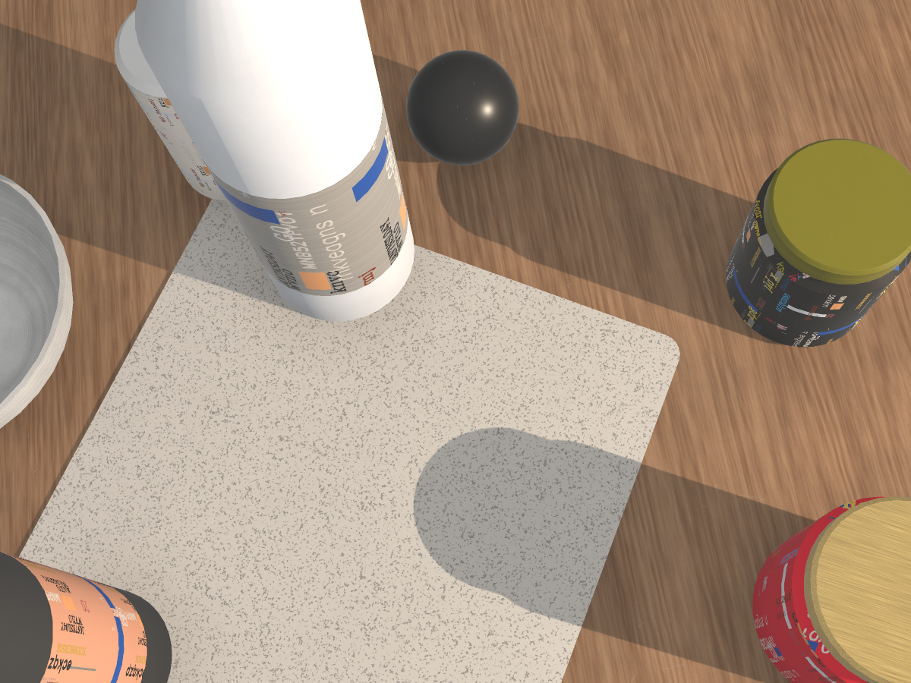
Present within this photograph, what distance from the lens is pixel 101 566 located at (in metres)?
0.571

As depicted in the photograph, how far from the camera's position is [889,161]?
0.515m

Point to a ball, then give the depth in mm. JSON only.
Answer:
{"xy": [462, 108], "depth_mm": 586}

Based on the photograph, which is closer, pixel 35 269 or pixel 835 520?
pixel 835 520

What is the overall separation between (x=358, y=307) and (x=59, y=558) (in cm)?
21.5

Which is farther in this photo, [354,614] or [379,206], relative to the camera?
[354,614]

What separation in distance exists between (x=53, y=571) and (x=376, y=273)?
0.729 feet

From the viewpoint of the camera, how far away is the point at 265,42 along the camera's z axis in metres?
0.379

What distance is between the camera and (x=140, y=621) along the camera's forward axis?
51.8 centimetres

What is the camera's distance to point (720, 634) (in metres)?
0.542

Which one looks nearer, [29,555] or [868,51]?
[29,555]

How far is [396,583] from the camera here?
0.559 metres

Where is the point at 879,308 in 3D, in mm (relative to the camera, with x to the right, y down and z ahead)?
(242, -19, 597)

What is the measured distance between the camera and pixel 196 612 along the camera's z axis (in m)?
0.560

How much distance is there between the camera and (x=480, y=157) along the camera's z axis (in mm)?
610

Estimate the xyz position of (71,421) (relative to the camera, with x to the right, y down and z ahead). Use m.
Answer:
(-0.221, 0.046, 0.602)

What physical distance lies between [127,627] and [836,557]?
0.326 metres

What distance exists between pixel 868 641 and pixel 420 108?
360mm
